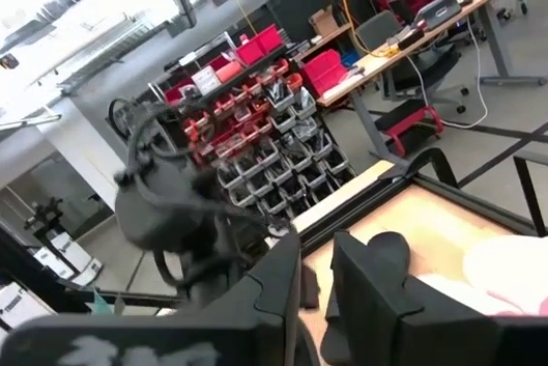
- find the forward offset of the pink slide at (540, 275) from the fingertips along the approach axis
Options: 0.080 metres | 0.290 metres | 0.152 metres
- 0.152 metres
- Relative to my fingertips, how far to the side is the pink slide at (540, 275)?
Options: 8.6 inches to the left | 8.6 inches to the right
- 8.6 inches to the right
